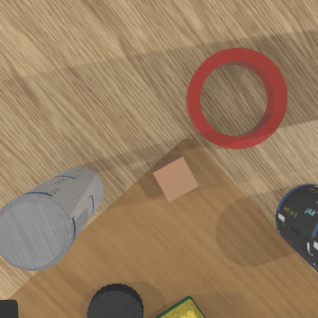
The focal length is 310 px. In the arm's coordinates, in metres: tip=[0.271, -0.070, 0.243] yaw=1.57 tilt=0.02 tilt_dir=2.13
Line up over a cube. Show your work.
Cube: pixel (175, 177)
Going straight down, the gripper lands at: (172, 176)
Error right in the picture ≈ 0.003 m
Error up in the picture ≈ -0.002 m
Picture right, in the arm's axes = (cos(yaw), sin(yaw)) = (cos(1.57), sin(1.57)) = (0.001, 1.000)
Picture up, in the arm's axes = (-sin(yaw), cos(yaw)) = (-1.000, 0.001)
Move = error right × picture right + error up × picture up = 0.003 × (0.001, 1.000) + (-0.002) × (-1.000, 0.001) = (0.002, 0.003) m
New position = tip + move = (0.271, -0.070) + (0.002, 0.003) = (0.273, -0.067) m
Length of the move = √(0.002² + 0.003²) = 0.004 m
Lined up before the move (within 0.02 m)? 0.004 < 0.02, so yes
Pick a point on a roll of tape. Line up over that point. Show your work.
Roll of tape: pixel (270, 86)
Going straight down, the gripper lands at: (172, 176)
Error right in the picture ≈ 0.102 m
Error up in the picture ≈ 0.088 m
Picture right, in the arm's axes = (cos(yaw), sin(yaw)) = (cos(1.57), sin(1.57)) = (0.001, 1.000)
Picture up, in the arm's axes = (-sin(yaw), cos(yaw)) = (-1.000, 0.001)
Move = error right × picture right + error up × picture up = 0.102 × (0.001, 1.000) + 0.088 × (-1.000, 0.001) = (-0.088, 0.102) m
New position = tip + move = (0.271, -0.070) + (-0.088, 0.102) = (0.183, 0.032) m
Length of the move = √((-0.088)² + 0.102²) = 0.135 m
Lined up before the move (within 0.02 m)? 0.135 ≥ 0.02, so no
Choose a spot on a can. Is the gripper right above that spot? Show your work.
Can: pixel (47, 219)
Going straight down, the gripper lands at: (172, 176)
Error right in the picture ≈ -0.087 m
Error up in the picture ≈ -0.009 m
Picture right, in the arm's axes = (cos(yaw), sin(yaw)) = (cos(1.57), sin(1.57)) = (0.001, 1.000)
Picture up, in the arm's axes = (-sin(yaw), cos(yaw)) = (-1.000, 0.001)
Move = error right × picture right + error up × picture up = -0.087 × (0.001, 1.000) + (-0.009) × (-1.000, 0.001) = (0.009, -0.087) m
New position = tip + move = (0.271, -0.070) + (0.009, -0.087) = (0.280, -0.157) m
Length of the move = √(0.009² + (-0.087)²) = 0.087 m
Lined up (within 0.02 m)? 0.087 ≥ 0.02, so no
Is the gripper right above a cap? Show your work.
Cap: pixel (115, 313)
Going straight down, the gripper lands at: (172, 176)
Error right in the picture ≈ -0.062 m
Error up in the picture ≈ -0.153 m
Picture right, in the arm's axes = (cos(yaw), sin(yaw)) = (cos(1.57), sin(1.57)) = (0.001, 1.000)
Picture up, in the arm's axes = (-sin(yaw), cos(yaw)) = (-1.000, 0.001)
Move = error right × picture right + error up × picture up = -0.062 × (0.001, 1.000) + (-0.153) × (-1.000, 0.001) = (0.153, -0.062) m
New position = tip + move = (0.271, -0.070) + (0.153, -0.062) = (0.424, -0.132) m
Length of the move = √(0.153² + (-0.062)²) = 0.165 m
Lined up (within 0.02 m)? 0.165 ≥ 0.02, so no
